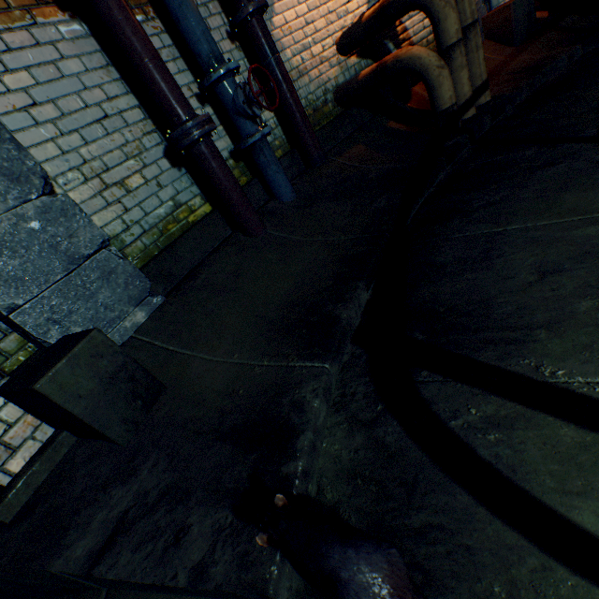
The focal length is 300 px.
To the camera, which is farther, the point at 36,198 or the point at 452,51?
the point at 452,51

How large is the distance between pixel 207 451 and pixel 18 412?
102cm

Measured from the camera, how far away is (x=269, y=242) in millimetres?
2523

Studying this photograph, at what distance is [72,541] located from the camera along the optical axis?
1.12 m

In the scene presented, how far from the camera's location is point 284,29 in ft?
10.1

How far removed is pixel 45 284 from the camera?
62.4 inches

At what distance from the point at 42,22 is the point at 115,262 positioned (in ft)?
5.07

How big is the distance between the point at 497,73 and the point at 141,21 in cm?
382

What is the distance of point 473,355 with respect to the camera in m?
1.16

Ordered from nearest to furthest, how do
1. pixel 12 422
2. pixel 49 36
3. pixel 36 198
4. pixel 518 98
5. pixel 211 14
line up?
1. pixel 12 422
2. pixel 36 198
3. pixel 49 36
4. pixel 211 14
5. pixel 518 98

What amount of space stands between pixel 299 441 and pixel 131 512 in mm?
718

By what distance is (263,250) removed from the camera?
8.07 ft

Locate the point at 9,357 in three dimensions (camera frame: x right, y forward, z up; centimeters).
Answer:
(-152, 157, -31)

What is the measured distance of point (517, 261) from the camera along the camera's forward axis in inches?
55.8

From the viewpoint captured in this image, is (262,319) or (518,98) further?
(518,98)

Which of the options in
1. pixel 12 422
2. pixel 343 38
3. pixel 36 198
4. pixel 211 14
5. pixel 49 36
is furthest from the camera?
pixel 343 38

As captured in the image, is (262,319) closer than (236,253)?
Yes

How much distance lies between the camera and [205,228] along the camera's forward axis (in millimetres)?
2525

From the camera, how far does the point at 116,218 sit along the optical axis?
6.91 ft

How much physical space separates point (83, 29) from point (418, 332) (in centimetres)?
289

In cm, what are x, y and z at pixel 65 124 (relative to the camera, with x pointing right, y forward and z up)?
(-150, 192, 112)

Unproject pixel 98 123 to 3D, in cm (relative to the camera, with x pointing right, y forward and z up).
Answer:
(-138, 206, 121)

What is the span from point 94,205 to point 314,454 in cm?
207
